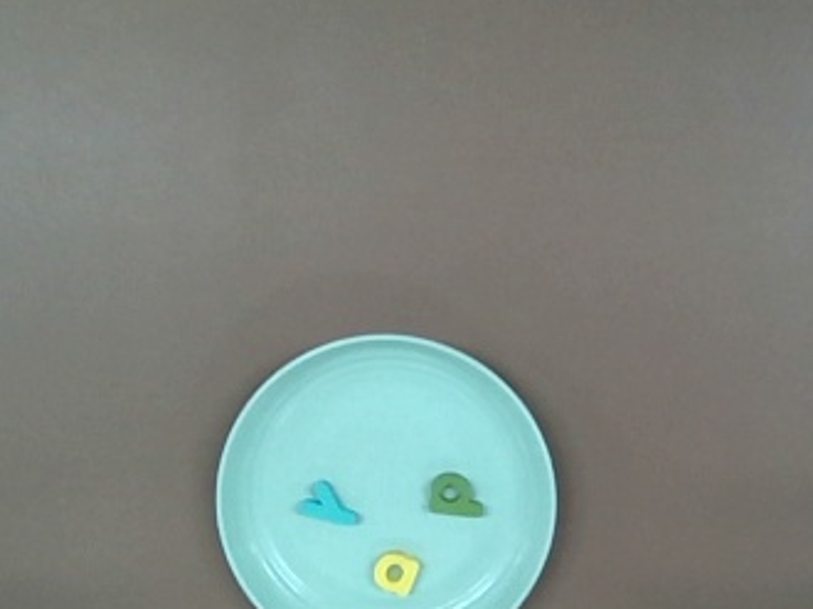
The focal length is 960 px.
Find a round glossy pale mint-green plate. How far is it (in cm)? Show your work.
Pixel: (383, 565)
Endpoints: (218, 501), (555, 501)
Size in the image = 555 - 218 = 337 px
Actual size ≈ 19.8 cm
Depth = focal length · actual size / size in the image = 960 · 19.8 / 337 = 56.4 cm
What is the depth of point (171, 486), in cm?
58.1
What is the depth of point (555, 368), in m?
0.572
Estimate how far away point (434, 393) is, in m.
0.567
